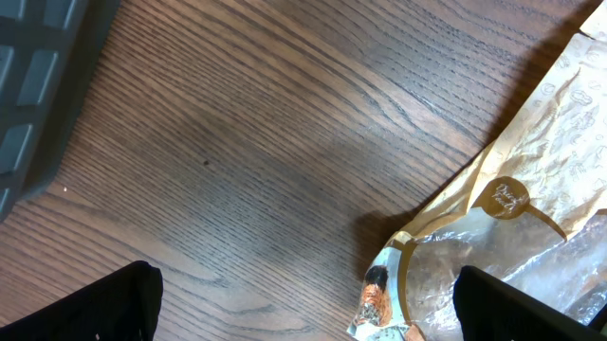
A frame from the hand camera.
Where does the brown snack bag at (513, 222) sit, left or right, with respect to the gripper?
right

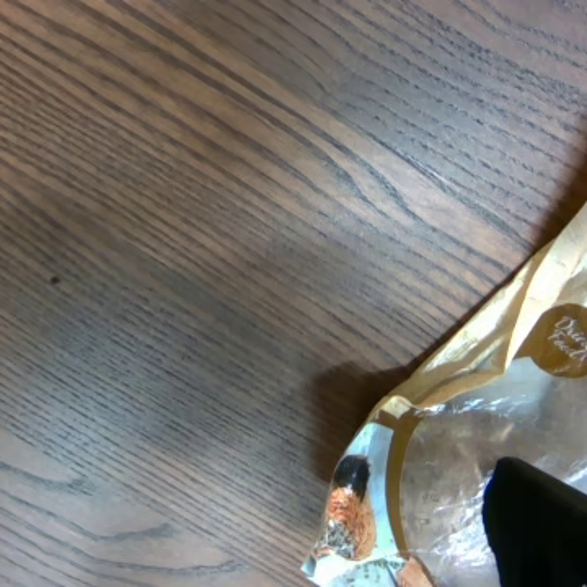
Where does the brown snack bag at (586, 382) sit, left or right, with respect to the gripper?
right

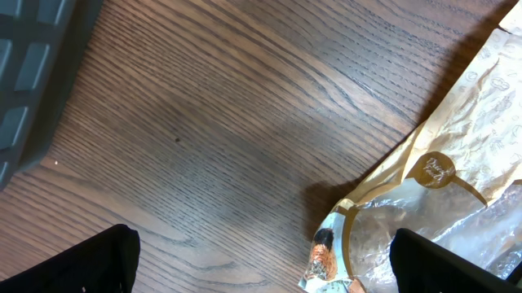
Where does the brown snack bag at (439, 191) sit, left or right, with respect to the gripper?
right

